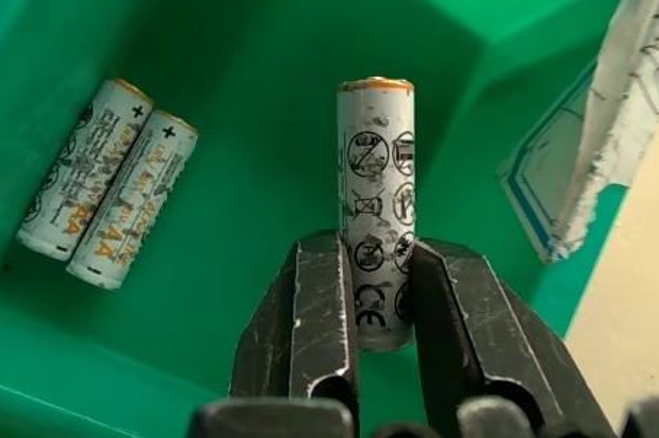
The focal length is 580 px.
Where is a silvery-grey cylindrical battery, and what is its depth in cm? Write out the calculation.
Pixel: (378, 212)
Edge pixels: (375, 79), (375, 350)
Span in the image = 350 - 79 = 271 px
Real span ≈ 4.6 cm
Distance from the camera = focal length · real span / span in the image = 580 · 4.6 / 271 = 9.8 cm
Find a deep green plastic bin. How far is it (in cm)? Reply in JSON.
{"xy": [240, 23], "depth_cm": 17.9}
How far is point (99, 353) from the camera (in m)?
0.161
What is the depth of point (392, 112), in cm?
9.6
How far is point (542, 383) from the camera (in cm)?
6.3
